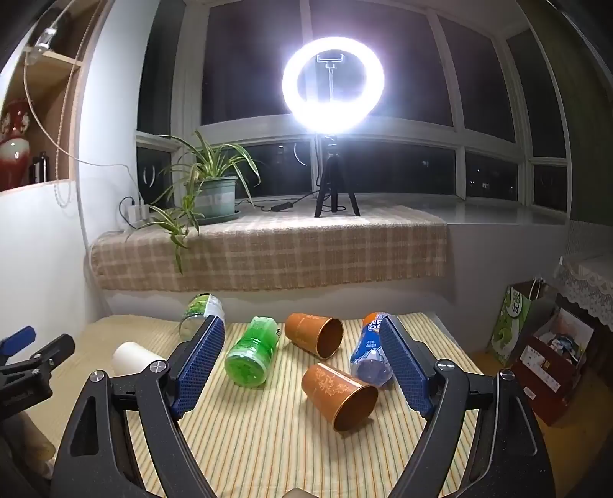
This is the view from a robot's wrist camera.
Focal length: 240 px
**Do you have the green bottle in sight? Write 1 for yes and 0 for no.**
1

**Depth reading at the blue-labelled bottle? Measure in centimetres. It may not be in the frame, in which case answer "n/a".**
28.9 cm

